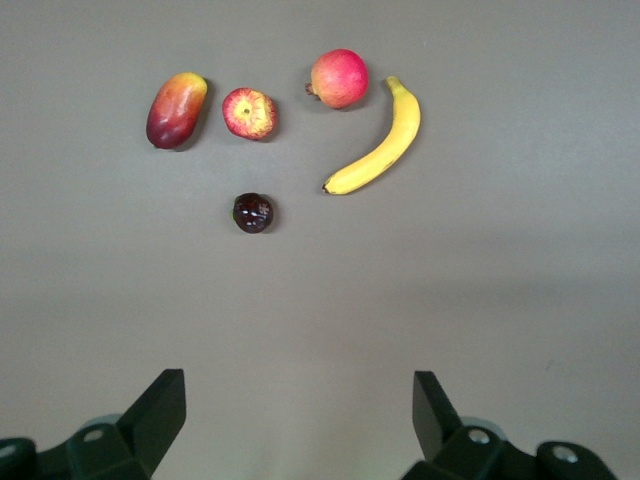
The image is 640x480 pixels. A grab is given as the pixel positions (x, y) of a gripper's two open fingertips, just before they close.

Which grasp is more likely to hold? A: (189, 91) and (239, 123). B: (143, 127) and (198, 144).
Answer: B

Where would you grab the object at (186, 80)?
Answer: [[157, 87], [209, 116]]

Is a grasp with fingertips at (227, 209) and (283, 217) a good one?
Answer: Yes

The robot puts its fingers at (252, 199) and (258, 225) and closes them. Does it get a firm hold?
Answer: No

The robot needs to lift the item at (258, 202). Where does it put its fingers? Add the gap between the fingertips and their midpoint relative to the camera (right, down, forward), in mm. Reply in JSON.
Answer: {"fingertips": [[249, 186], [261, 238]], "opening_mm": 80, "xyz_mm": [-104, -49, 594]}

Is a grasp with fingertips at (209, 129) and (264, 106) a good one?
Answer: No

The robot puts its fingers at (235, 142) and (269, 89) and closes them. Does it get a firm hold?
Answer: Yes

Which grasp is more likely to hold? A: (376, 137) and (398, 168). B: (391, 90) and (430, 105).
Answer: A

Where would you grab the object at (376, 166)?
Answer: [[370, 142], [405, 162]]

